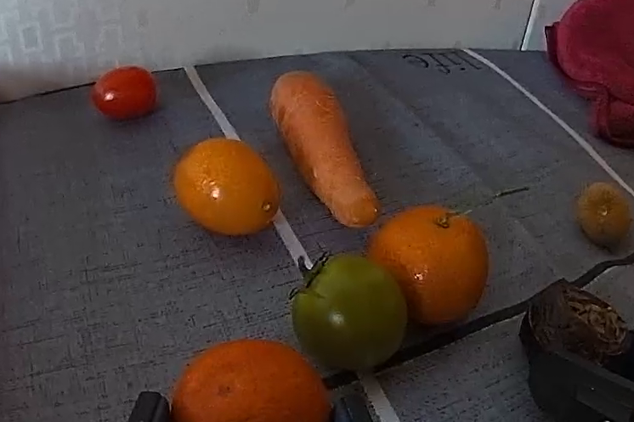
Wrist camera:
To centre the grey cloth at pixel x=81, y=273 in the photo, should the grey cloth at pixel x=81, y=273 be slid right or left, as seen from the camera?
right
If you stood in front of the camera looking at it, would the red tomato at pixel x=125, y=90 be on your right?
yes
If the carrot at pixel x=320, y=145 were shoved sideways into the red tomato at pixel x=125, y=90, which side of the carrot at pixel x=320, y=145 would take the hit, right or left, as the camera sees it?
left
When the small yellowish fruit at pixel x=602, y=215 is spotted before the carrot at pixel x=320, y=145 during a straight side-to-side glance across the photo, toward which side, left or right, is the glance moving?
left
